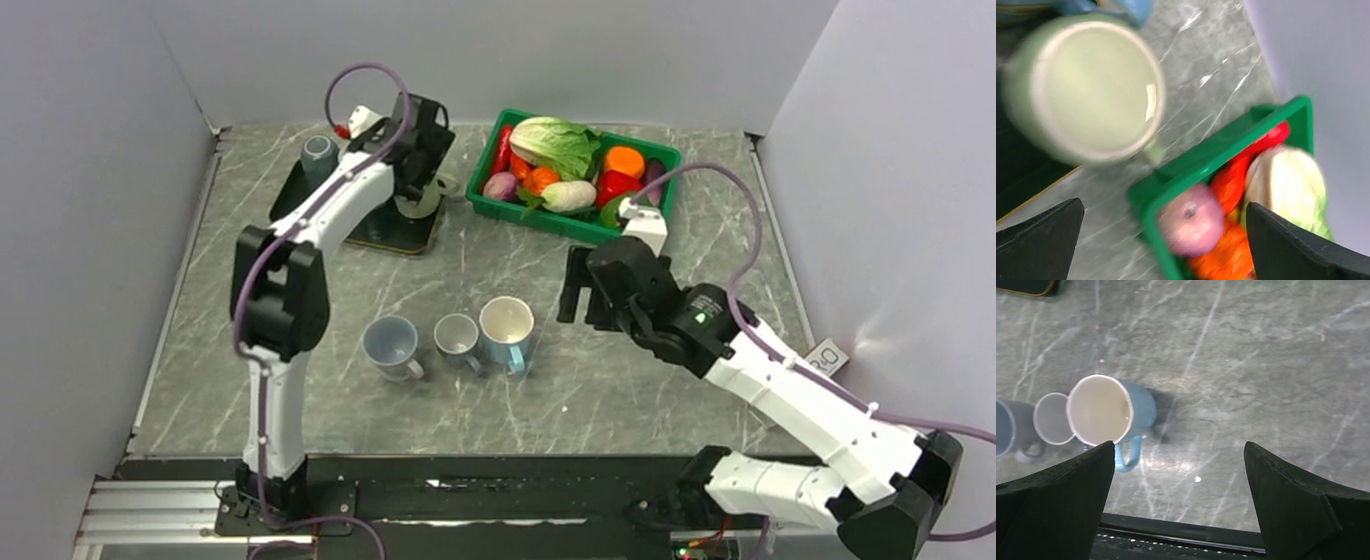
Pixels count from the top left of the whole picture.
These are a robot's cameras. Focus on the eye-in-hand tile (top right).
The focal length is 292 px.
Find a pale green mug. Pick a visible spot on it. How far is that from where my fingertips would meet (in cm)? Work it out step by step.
Where the fingertips would meet: at (1162, 207), depth ≈ 14.9 cm
Pale green mug: at (1086, 89), depth ≈ 14.7 cm
Ahead = object depth - fingertip depth = 14.7 - 14.9 = -0.2 cm
Right of the fingertips ≈ -3.9 cm
Down from the fingertips ≈ -6.0 cm
Total distance = sqrt(ahead^2 + right^2 + down^2) = sqrt((-0.2)^2 + (-3.9)^2 + (-6.0)^2) = 7.2 cm
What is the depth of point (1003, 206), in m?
0.22
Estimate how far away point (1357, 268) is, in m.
0.07
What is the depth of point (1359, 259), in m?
0.08
